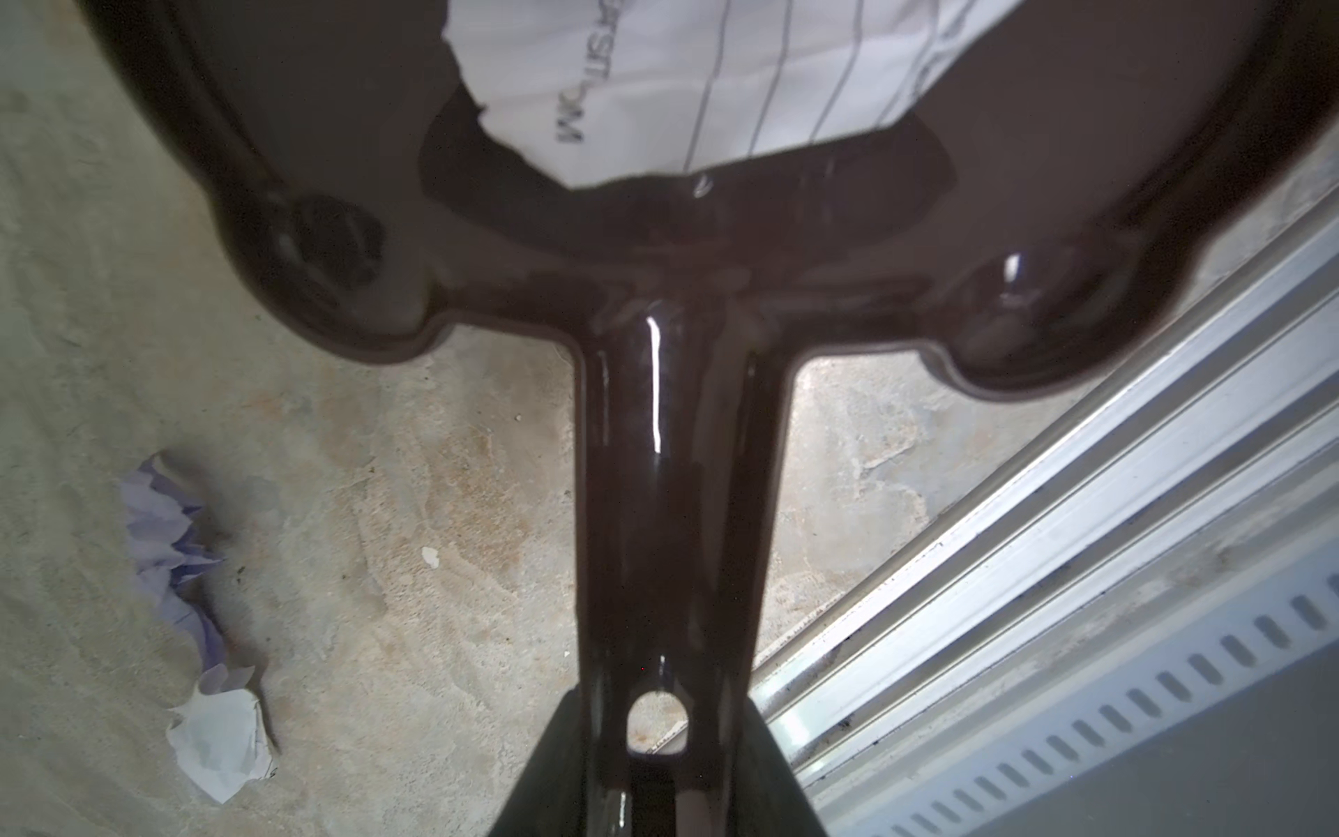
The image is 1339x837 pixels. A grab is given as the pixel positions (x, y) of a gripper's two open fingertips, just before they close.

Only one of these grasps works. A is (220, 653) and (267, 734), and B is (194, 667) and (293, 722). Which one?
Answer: B

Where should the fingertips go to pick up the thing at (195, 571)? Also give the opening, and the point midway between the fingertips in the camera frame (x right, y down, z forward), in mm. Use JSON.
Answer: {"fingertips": [[168, 635], [315, 691]], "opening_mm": 65, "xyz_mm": [-176, 88, 204]}

